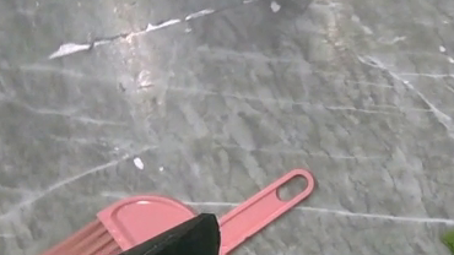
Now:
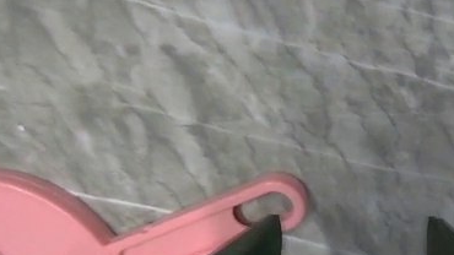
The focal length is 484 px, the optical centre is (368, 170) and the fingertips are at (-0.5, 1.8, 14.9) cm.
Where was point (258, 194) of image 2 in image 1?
[289, 177]
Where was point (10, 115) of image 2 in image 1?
[157, 162]
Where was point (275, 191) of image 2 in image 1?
[298, 174]
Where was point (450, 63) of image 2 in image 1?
[369, 100]
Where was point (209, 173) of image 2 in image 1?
[261, 176]
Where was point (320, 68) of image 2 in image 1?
[312, 112]
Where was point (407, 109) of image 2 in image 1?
[354, 125]
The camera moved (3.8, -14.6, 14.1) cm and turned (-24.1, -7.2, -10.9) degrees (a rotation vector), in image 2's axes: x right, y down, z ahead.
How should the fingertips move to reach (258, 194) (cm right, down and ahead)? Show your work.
In image 1: (289, 177)
Lens distortion: small
Without the rotation = (289, 177) rotated by (24.1, 7.2, 10.9) degrees = (367, -47)
Disparity in y = -47 − 194 = -241 px
Pixels from centre = -47 − 170 = -217 px
Depth = (focal length × move down − pixels from centre × move ahead) / disparity = (484 × (-14.6) − (-217) × 14.1) / (-241) = (-7066.4 − (-3059.7)) / (-241) = -4006.7 / (-241) = 16.6 cm
Right of the camera = (x − centre x) × depth / focal length = (258 − 368) × 16.6 / 484 = -3.8 cm
Down from the camera = (y − centre y) × depth / focal length = (194 − 170) × 16.6 / 484 = 0.8 cm
From the fingertips = (right, down, depth) − fingertips = (-3.8, 0.8, 16.6) − (-0.5, 1.8, 14.9) = (-3.3, -1.0, 1.7) cm
If I closed now, would that point be between the fingertips? no
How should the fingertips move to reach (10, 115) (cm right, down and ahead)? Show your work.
In image 1: (157, 162)
Lens distortion: small
Without the rotation = (157, 162) rotated by (24.1, 7.2, 10.9) degrees = (232, -89)
Disparity in x = 232 − 10 = 222 px
Pixels from centre = 232 − 368 = -136 px
Depth = (focal length × move right − pixels from centre × move ahead) / disparity = (484 × 3.8 − (-136) × 14.1) / 222 = (1839.2 − (-1917.6)) / 222 = 3756.8 / 222 = 16.9 cm
Right of the camera ≈ -12.7 cm
Down from the camera ≈ -1.9 cm
From the fingertips = (right, down, depth) − fingertips = (-12.7, -1.9, 16.9) − (-0.5, 1.8, 14.9) = (-12.2, -3.7, 2.0) cm
If I closed now, would that point be between the fingertips? no
